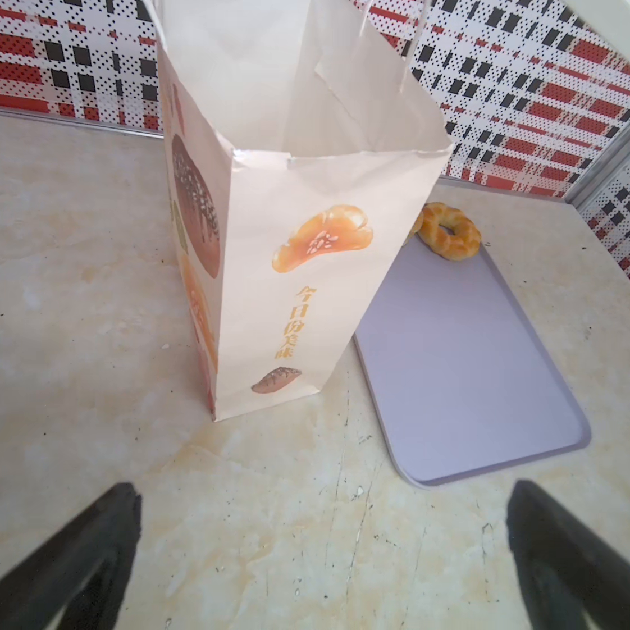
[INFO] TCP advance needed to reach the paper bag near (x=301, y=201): 10.9 centimeters
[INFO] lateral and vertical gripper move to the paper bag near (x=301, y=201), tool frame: 0.8 centimeters to the left, 4.4 centimeters up
